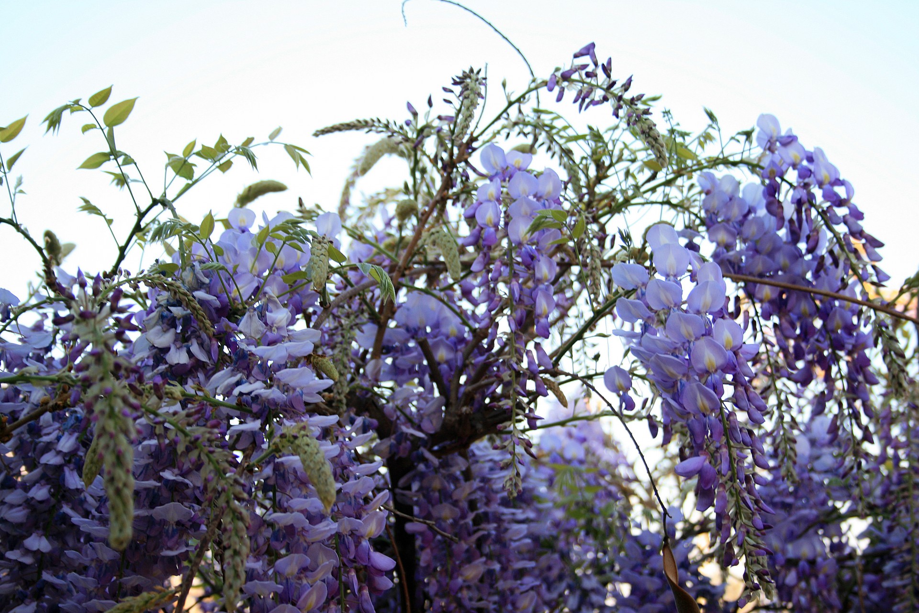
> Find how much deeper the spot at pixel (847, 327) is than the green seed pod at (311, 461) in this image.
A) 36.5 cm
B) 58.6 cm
A
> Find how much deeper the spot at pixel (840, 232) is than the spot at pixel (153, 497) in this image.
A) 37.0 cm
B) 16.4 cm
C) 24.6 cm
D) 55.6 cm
C
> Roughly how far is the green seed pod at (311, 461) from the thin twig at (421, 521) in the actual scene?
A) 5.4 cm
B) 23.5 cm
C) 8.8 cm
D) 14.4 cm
B
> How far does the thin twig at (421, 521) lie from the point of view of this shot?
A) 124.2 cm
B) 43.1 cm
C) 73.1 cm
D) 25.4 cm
C
